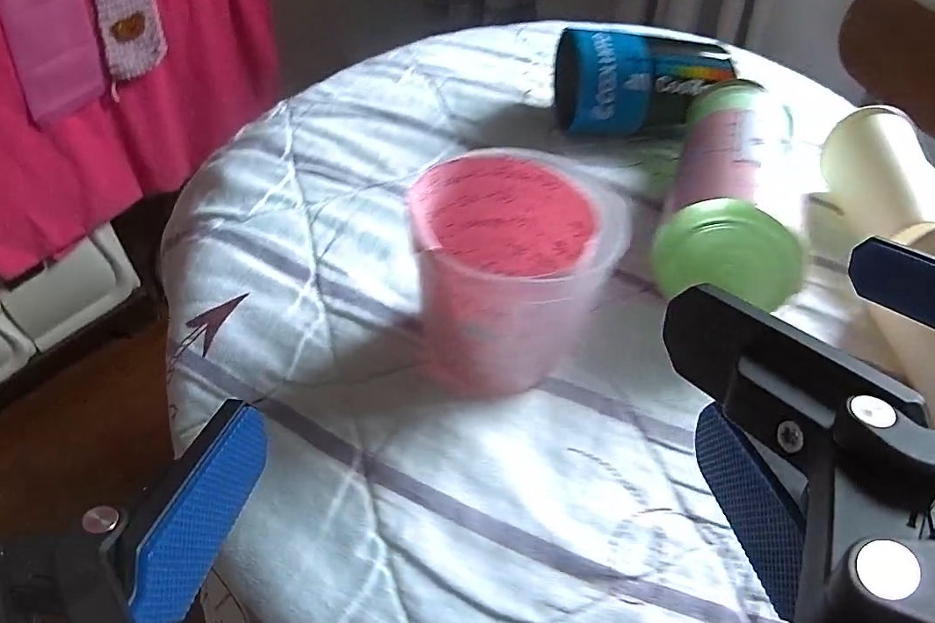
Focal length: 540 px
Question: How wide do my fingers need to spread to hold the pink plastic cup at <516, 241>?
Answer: 0.061 m

